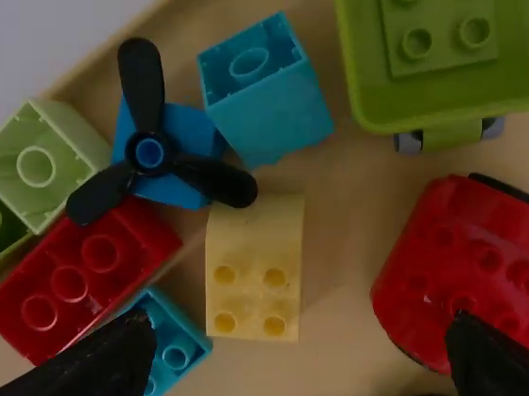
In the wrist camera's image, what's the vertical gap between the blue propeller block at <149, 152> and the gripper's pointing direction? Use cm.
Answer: 3.6 centimetres up
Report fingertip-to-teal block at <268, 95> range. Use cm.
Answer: 6.5 centimetres
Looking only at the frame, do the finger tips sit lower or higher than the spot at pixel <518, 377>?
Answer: higher
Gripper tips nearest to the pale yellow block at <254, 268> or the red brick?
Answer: the pale yellow block
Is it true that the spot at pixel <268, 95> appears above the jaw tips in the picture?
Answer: yes
